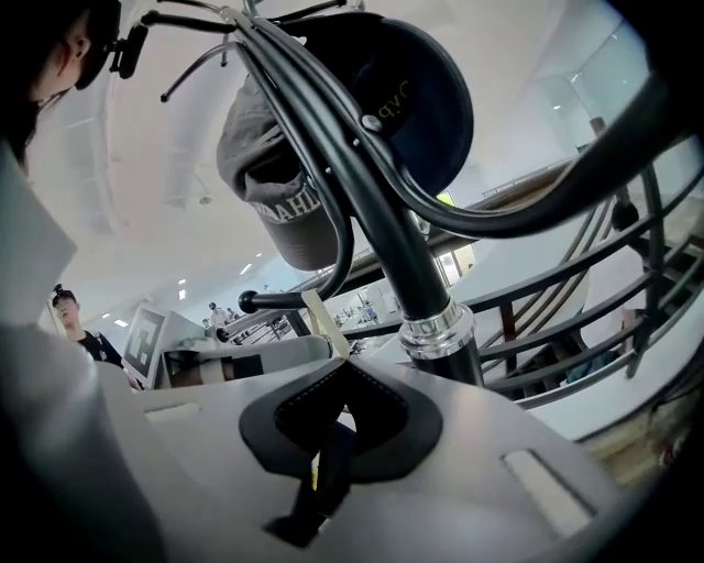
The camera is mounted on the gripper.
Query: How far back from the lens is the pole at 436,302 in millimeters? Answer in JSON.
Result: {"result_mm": 91}
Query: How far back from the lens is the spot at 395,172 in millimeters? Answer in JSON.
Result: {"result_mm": 72}
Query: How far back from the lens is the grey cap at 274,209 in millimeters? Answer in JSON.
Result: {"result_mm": 130}
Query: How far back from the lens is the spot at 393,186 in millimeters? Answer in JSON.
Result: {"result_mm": 76}
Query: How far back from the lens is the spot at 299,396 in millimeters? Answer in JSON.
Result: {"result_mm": 64}
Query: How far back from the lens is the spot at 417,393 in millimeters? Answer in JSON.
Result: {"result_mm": 61}
